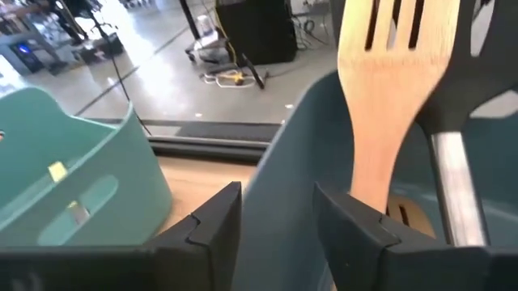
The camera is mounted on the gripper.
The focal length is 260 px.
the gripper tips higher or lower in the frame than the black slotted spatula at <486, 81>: lower
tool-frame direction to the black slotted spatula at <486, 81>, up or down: up
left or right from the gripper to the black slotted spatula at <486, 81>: right
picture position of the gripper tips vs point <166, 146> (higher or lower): lower
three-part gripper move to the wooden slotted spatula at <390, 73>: 6 cm to the right; 4 cm up; 5 cm forward
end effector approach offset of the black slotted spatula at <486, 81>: 6 cm
